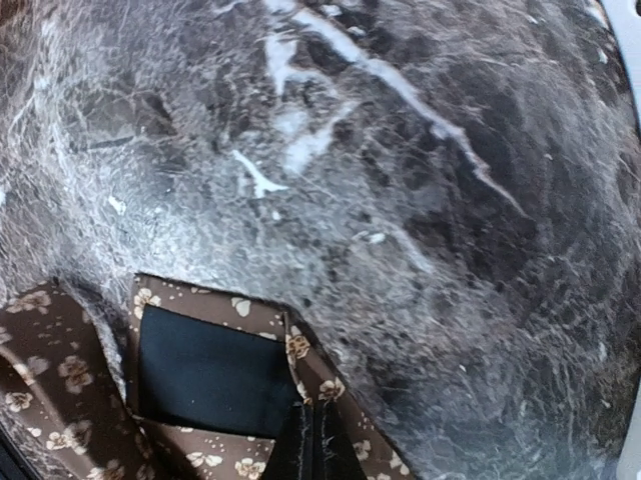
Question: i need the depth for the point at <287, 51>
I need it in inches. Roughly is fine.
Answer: Approximately 4 in.

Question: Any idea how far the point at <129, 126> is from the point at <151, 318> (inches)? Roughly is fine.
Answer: Approximately 2 in.

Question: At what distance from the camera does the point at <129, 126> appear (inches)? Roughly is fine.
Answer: Approximately 4 in.

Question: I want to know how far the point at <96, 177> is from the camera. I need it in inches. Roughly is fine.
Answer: Approximately 4 in.

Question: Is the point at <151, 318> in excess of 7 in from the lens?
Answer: Nope.

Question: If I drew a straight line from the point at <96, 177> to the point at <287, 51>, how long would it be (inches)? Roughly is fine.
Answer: Approximately 3 in.

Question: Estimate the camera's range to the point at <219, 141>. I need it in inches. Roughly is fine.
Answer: Approximately 4 in.

